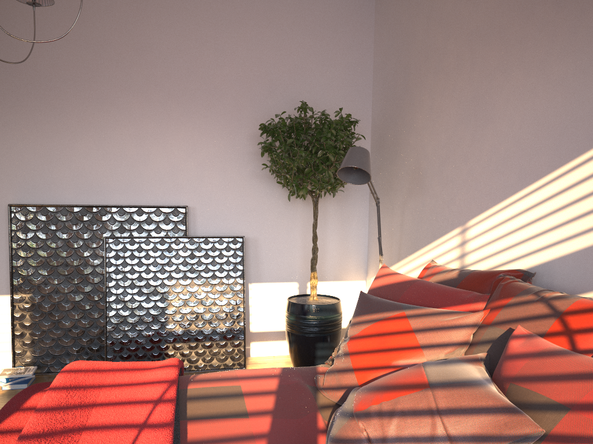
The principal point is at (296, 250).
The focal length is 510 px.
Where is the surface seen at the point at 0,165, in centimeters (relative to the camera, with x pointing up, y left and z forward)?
(61, 212, 368)

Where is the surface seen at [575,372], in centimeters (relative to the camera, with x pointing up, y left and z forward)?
(-32, -72, 132)

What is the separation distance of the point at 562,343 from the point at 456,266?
4.31ft

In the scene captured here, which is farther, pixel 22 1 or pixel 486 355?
pixel 22 1

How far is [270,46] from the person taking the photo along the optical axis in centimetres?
400

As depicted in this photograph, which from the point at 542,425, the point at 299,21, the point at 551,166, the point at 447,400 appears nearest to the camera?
the point at 542,425

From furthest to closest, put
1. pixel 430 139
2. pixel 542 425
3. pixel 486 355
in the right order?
1. pixel 430 139
2. pixel 486 355
3. pixel 542 425

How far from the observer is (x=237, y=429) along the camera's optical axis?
1747mm

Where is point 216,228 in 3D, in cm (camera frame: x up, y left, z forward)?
(17, 63, 406)

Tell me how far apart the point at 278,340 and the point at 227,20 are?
8.40 ft

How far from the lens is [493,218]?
2.60 m

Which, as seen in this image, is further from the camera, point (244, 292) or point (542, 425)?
point (244, 292)

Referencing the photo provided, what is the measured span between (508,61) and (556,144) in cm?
56

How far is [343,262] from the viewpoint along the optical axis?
4.32m

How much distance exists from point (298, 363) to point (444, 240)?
1473 mm

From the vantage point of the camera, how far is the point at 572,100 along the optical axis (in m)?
2.07

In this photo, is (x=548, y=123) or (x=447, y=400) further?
(x=548, y=123)

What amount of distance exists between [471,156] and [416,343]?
129 centimetres

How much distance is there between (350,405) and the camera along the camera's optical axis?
1.55m

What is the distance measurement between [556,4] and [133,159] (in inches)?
115

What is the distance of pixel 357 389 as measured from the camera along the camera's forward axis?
5.77ft

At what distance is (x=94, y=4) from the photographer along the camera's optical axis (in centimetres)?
370

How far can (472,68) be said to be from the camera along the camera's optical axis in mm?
2767
